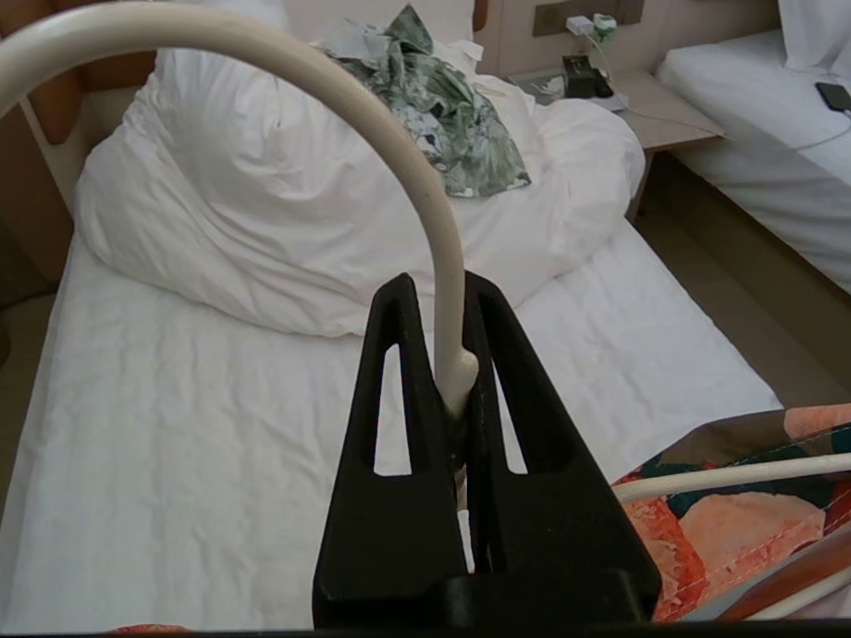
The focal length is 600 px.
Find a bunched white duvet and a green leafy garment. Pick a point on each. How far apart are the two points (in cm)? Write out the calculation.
Bunched white duvet: at (235, 212), depth ≈ 103.0 cm
Green leafy garment: at (438, 109), depth ≈ 96.8 cm
Offset across the image ≈ 37.8 cm
Depth offset = 103.0 - 96.8 = 6.2 cm
Distance = √(offset across the image² + depth offset²) = √(37.8² + 6.2²) = 38.3 cm
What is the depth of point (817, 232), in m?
1.48
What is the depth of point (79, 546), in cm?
81.5
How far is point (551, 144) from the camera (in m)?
1.23
